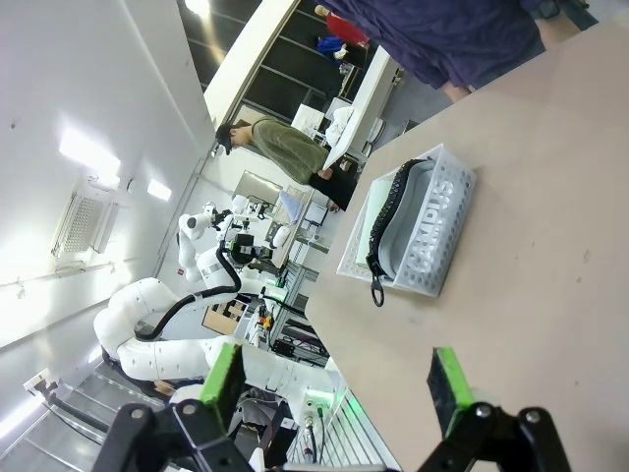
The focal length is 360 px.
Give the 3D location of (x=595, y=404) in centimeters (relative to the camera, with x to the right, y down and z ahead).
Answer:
(20.2, 11.7, 18.1)

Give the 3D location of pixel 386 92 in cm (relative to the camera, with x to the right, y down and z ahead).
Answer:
(37.7, -79.2, 174.5)

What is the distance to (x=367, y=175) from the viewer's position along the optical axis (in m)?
1.132

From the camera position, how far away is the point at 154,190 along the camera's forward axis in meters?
3.822

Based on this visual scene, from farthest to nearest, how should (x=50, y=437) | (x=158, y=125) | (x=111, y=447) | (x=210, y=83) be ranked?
1. (x=210, y=83)
2. (x=158, y=125)
3. (x=50, y=437)
4. (x=111, y=447)

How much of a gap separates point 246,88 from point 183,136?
71.07 inches

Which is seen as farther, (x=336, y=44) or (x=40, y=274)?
(x=336, y=44)

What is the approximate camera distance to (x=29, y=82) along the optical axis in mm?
1295

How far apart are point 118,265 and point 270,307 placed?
2.242m

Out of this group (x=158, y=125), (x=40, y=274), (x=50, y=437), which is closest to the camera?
(x=40, y=274)

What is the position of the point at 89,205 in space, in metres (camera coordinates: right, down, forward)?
(-1.774, -0.299, 2.412)

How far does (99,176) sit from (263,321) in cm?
173.7

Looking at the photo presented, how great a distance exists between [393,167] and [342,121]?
1335mm

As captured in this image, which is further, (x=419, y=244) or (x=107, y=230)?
(x=107, y=230)

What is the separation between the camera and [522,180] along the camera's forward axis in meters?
0.373

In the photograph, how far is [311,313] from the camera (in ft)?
3.526

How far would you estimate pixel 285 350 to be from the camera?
2.344 meters

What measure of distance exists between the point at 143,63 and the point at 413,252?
2.803 metres

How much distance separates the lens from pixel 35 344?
2205 mm

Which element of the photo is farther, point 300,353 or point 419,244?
point 300,353

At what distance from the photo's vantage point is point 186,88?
3402mm

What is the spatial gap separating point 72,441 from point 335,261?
3160mm

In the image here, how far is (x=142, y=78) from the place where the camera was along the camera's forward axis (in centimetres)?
244.2
